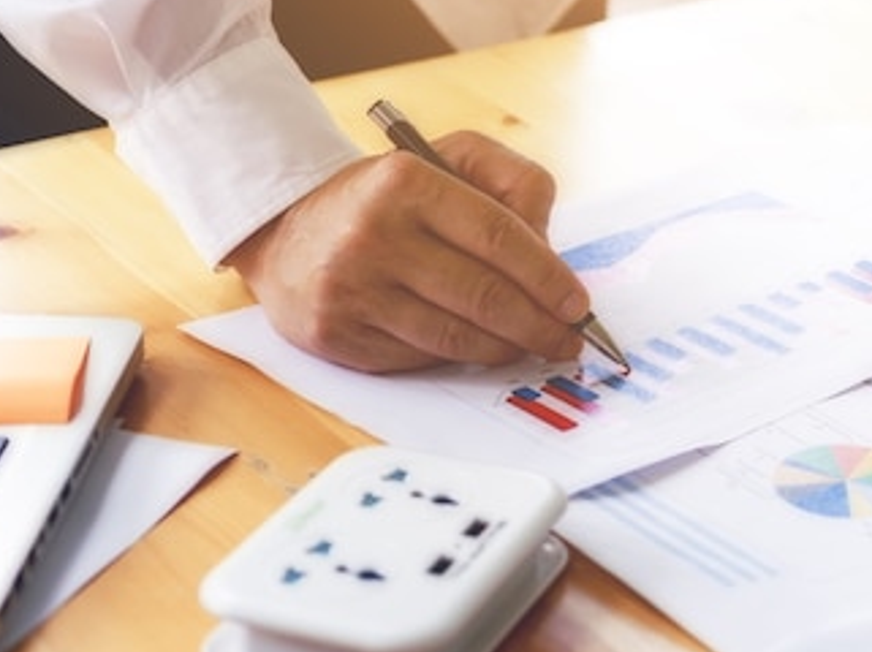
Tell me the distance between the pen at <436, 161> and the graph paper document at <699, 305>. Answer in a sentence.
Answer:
A string stretched from the pen at <436, 161> to the graph paper document at <699, 305> would measure 10.9 centimetres.
